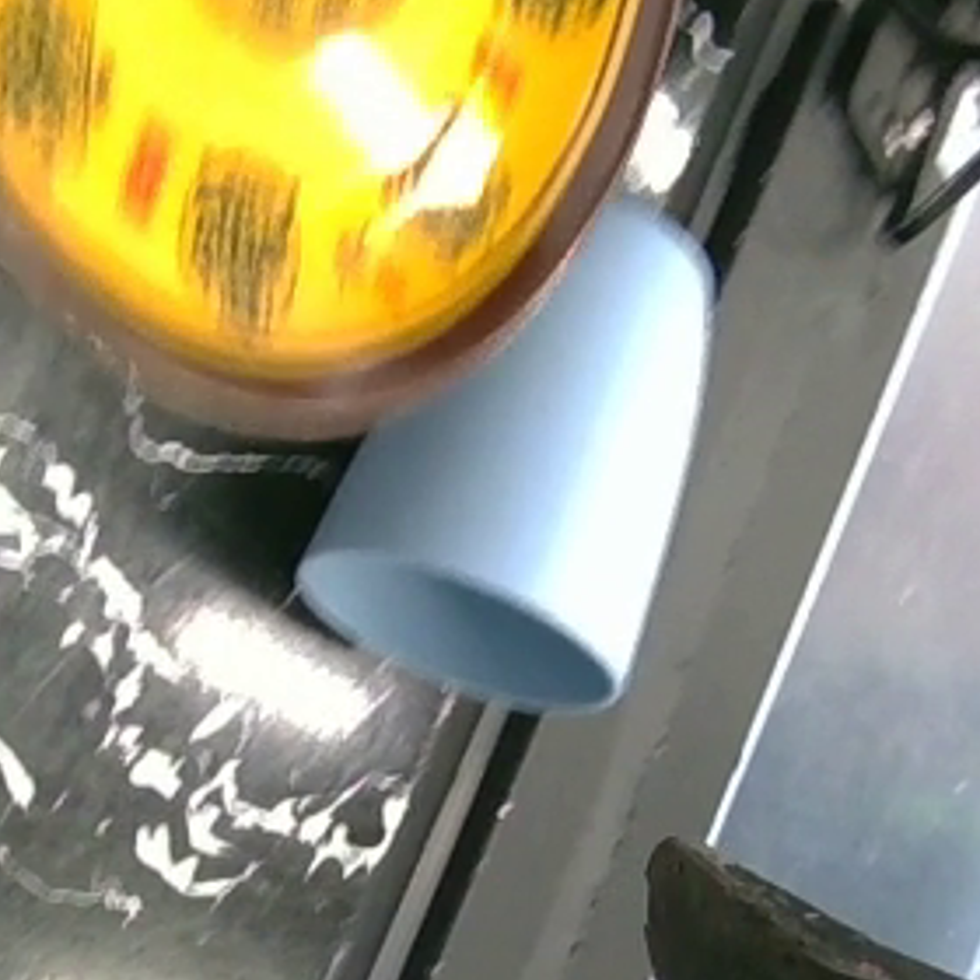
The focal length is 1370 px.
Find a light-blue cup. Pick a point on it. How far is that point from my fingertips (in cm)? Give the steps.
Where the fingertips would meet: pixel (274, 869), depth ≈ 14.9 cm
Light-blue cup: pixel (512, 488), depth ≈ 28.3 cm
Ahead = object depth − fingertip depth = 28.3 − 14.9 = 13.4 cm
Right of the fingertips ≈ 4.8 cm
Down from the fingertips ≈ -6.2 cm
Straight-line distance = √(ahead² + right² + down²) = √(13.4² + 4.8² + (-6.2)²) = 15.5 cm
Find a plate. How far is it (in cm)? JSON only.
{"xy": [253, 85], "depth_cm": 18.5}
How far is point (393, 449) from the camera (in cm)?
29.5
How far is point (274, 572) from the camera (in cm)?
32.7
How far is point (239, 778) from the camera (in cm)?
33.5
